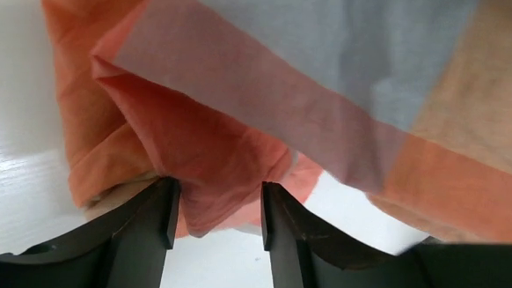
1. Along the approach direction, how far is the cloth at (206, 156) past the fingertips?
0.8 centimeters
